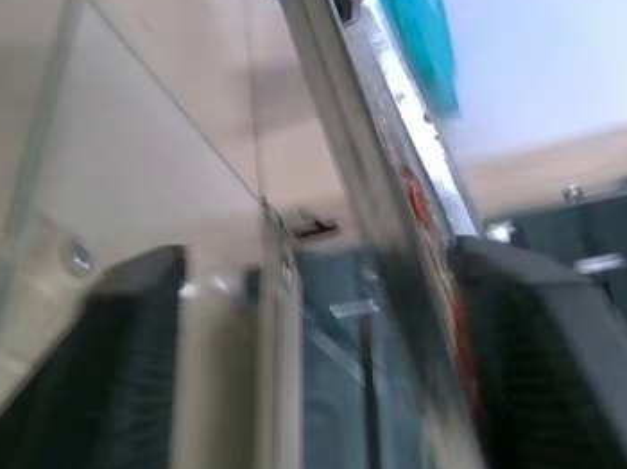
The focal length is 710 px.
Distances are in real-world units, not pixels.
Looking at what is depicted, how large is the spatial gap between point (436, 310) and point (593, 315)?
0.02 metres

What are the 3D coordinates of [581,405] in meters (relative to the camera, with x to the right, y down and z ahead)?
(0.023, 0.015, 0.064)

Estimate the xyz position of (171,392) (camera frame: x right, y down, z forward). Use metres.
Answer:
(-0.017, 0.019, 0.086)

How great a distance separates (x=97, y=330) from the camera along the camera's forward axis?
2.92 inches

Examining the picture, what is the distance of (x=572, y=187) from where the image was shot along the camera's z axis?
0.957ft

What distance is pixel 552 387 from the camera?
0.222ft

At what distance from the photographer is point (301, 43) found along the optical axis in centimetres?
9.3

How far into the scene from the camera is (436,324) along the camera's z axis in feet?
0.28

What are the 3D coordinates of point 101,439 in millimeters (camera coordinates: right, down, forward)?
(-19, 18, 63)

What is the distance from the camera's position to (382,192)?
0.09 metres

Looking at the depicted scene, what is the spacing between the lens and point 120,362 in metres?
0.07

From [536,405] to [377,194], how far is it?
3.2 cm

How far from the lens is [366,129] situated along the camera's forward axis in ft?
0.29

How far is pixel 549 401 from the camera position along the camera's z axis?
0.225 feet
